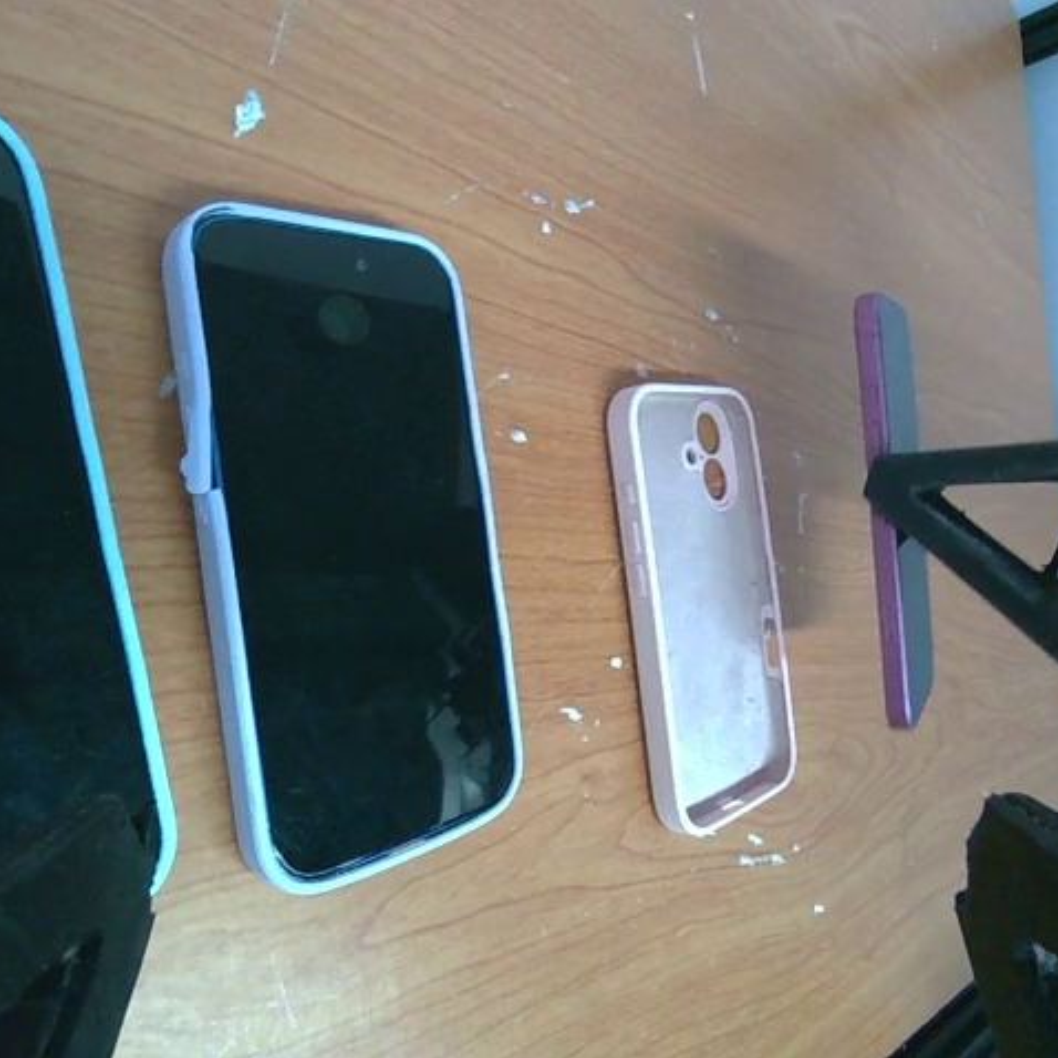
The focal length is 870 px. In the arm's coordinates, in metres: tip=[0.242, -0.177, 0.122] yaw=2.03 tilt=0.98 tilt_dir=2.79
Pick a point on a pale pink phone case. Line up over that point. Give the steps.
Pale pink phone case: pixel (698, 561)
Where the gripper would land: (163, 778)
Offset right in the image ≈ 0.189 m
Offset up in the image ≈ 0.062 m
Image right, in the arm's axes = (cos(yaw), sin(yaw)) = (cos(2.03), sin(2.03)) = (-0.443, 0.896)
Image up, in the arm's axes = (-sin(yaw), cos(yaw)) = (-0.896, -0.443)
Move = offset right · image right + offset up · image up = 0.189 · (-0.443, 0.896) + 0.062 · (-0.896, -0.443) = (-0.139, 0.142) m
Target = tip + move = (0.242, -0.177) + (-0.139, 0.142) = (0.103, -0.035) m
Length of the move = √((-0.139)² + 0.142²) = 0.199 m
Lined up before moving (within 0.02 m)? 0.199 ≥ 0.02, so no
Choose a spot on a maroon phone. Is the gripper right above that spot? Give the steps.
Maroon phone: pixel (882, 319)
Where the gripper would land: (163, 778)
Offset right in the image ≈ 0.200 m
Offset up in the image ≈ 0.136 m
Image right, in the arm's axes = (cos(yaw), sin(yaw)) = (cos(2.03), sin(2.03)) = (-0.443, 0.896)
Image up, in the arm's axes = (-sin(yaw), cos(yaw)) = (-0.896, -0.443)
Move = offset right · image right + offset up · image up = 0.200 · (-0.443, 0.896) + 0.136 · (-0.896, -0.443) = (-0.210, 0.119) m
Target = tip + move = (0.242, -0.177) + (-0.210, 0.119) = (0.032, -0.058) m
Length of the move = √((-0.210)² + 0.119²) = 0.241 m
Lined up (within 0.02 m)? 0.241 ≥ 0.02, so no
